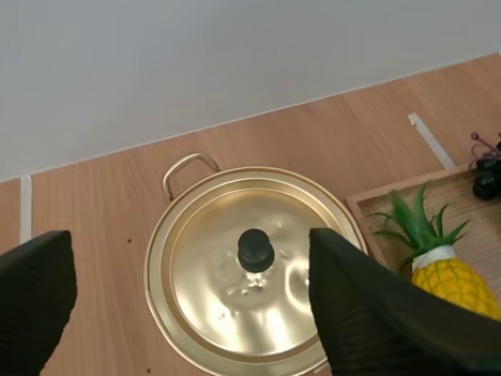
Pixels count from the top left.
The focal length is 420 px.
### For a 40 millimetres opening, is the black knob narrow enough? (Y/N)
Y

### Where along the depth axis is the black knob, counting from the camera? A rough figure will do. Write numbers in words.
Two hundred ninety-seven millimetres

